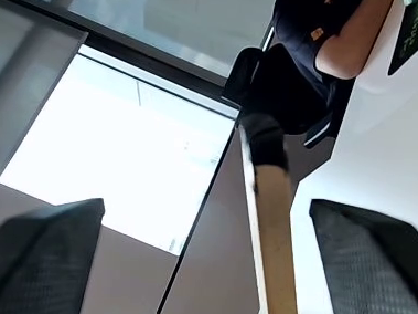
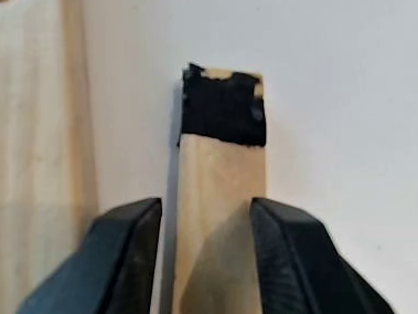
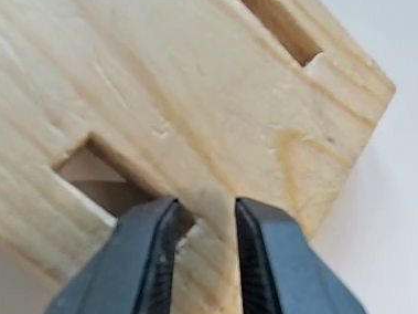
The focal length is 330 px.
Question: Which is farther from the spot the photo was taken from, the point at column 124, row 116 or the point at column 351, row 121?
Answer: I think the point at column 351, row 121.

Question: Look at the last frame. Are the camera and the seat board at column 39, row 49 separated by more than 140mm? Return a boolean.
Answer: False

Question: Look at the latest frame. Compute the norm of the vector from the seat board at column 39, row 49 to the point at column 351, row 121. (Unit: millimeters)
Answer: They're about 108mm apart.

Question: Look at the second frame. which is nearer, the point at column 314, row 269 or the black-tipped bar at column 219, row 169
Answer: That would be the point at column 314, row 269.

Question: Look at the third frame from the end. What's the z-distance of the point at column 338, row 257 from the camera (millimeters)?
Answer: The depth is 81mm.

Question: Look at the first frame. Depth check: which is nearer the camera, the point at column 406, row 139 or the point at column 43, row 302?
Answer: The point at column 43, row 302 is in front.

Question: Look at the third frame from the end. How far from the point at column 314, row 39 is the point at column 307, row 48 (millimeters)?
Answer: Roughly 28mm in a straight line.

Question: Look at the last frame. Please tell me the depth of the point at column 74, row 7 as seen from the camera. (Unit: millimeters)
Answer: Close to 103mm.

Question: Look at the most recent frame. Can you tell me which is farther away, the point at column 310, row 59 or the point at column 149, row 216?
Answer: I'd go with the point at column 310, row 59.

